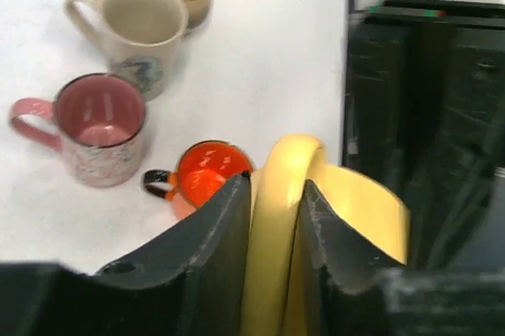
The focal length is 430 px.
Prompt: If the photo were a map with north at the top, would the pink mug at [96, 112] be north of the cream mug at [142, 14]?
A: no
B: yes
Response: A: no

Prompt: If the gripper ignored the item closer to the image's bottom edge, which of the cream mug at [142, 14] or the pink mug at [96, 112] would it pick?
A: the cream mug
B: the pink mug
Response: A: the cream mug

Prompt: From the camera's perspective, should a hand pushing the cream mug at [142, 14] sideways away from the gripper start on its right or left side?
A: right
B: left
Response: A: right

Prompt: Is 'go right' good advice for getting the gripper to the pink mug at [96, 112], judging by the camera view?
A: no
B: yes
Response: A: no

